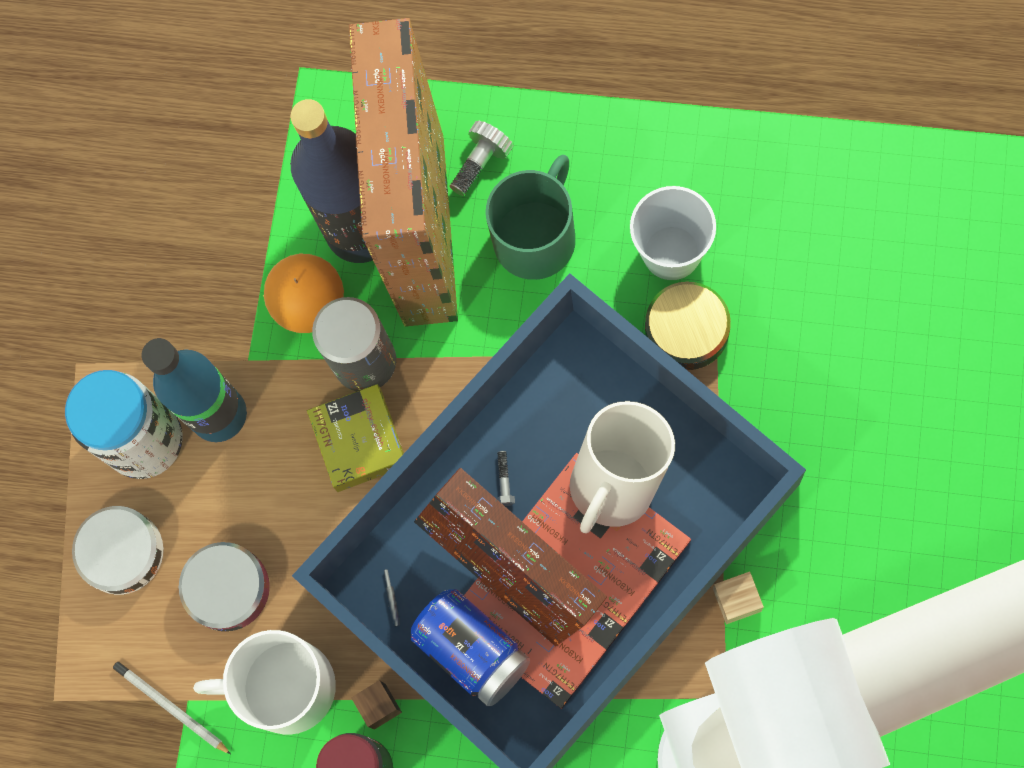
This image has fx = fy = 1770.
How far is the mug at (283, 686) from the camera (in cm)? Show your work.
Real size: about 10.7 cm
Endpoints: (231, 654), (326, 713)
Size in pixels = sqrt((326 - 231)^2 + (713 - 654)^2) = 112 px
Distance = focal length * real size / size in pixels = 1770 * 10.7 / 112 = 169.1 cm
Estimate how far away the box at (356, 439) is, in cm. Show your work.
Real size: about 8.9 cm
Endpoints: (342, 397), (371, 479)
Size in pixels = sqrt((371 - 342)^2 + (479 - 397)^2) = 87 px
Distance = focal length * real size / size in pixels = 1770 * 8.9 / 87 = 181.1 cm
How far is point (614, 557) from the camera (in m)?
1.733
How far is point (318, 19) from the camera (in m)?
2.867
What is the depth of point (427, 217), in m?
1.586
